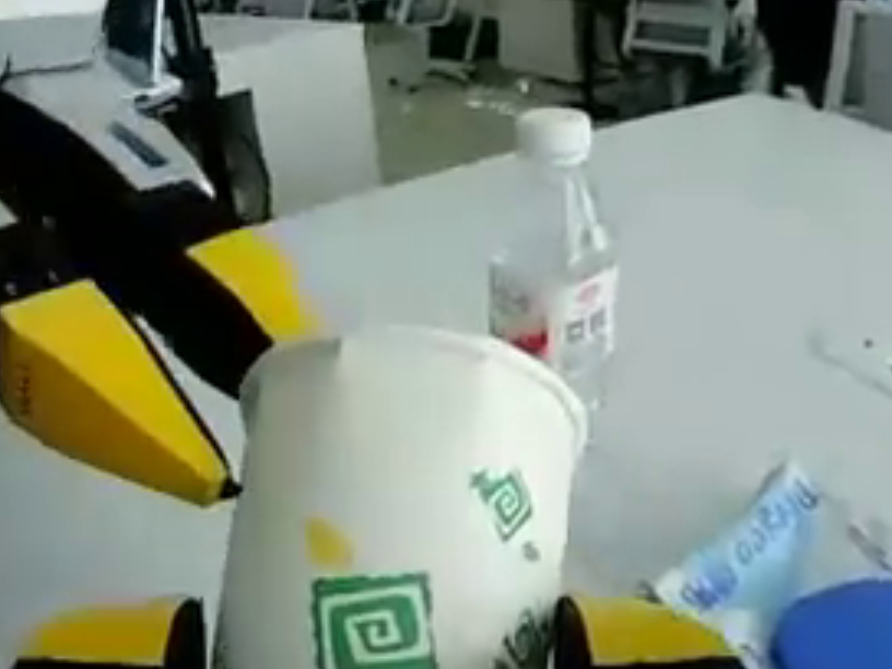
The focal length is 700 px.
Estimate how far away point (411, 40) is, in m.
4.691
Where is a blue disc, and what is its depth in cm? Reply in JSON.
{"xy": [883, 667], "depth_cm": 18.7}
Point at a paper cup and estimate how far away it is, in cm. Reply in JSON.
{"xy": [382, 650], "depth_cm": 8.3}
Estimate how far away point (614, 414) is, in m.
0.377
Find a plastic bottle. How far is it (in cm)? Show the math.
Location: (555, 273)
Edges: (496, 259), (611, 259)
Size in the image = 611 - 496 = 115 px
Actual size ≈ 5.2 cm
Depth = focal length * actual size / size in the image = 700 * 5.2 / 115 = 31.7 cm
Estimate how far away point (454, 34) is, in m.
4.561
